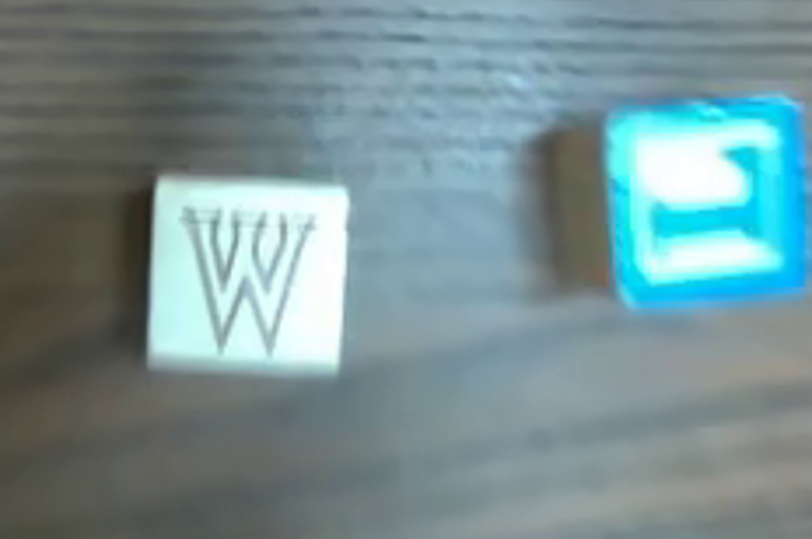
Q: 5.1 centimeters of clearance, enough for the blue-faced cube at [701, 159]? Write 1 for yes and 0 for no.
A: 1
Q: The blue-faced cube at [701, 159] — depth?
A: approximately 17.4 centimeters
